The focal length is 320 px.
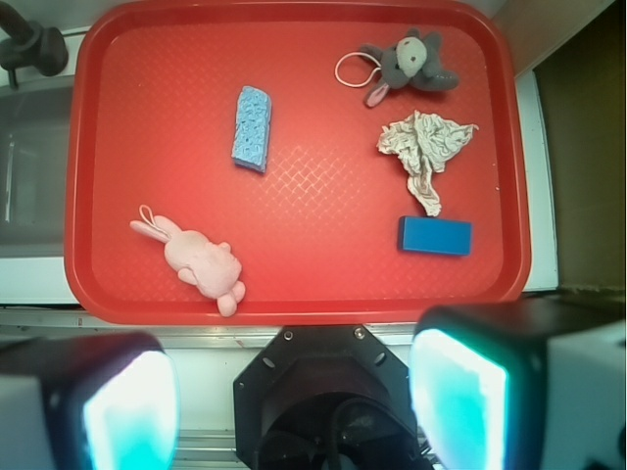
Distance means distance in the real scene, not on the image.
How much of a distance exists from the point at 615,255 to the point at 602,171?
0.237 ft

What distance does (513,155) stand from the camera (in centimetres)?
28.8

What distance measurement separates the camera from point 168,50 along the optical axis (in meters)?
0.297

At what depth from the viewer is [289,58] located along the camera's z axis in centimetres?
29.9

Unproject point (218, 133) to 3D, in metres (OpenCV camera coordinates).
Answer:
(-0.072, -0.097, 0.293)

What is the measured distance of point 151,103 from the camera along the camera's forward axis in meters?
0.294

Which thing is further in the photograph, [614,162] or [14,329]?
[14,329]

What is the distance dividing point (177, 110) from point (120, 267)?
153 mm

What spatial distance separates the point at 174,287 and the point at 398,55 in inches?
10.96

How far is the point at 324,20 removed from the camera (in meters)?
0.302

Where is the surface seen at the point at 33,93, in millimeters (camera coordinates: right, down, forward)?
(-263, -146, 295)

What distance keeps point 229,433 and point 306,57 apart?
351mm

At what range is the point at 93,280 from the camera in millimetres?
279

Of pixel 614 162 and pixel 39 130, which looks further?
pixel 39 130

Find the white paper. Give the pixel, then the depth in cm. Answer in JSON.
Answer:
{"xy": [422, 148], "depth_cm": 27.0}

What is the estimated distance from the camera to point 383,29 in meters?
0.304

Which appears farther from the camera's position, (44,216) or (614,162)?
(44,216)

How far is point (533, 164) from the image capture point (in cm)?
30.7
